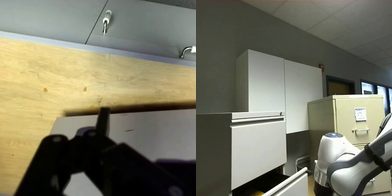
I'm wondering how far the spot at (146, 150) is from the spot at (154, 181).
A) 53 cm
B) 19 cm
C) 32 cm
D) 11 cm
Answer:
C)
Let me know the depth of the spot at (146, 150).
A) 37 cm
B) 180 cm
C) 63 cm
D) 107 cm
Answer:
A)
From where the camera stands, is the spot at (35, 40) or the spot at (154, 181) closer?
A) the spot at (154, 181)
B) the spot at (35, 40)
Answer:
A)
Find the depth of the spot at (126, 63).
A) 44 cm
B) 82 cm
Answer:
A)
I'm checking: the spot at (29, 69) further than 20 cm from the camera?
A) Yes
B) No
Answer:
A)
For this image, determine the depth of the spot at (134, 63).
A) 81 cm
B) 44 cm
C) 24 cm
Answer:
B)
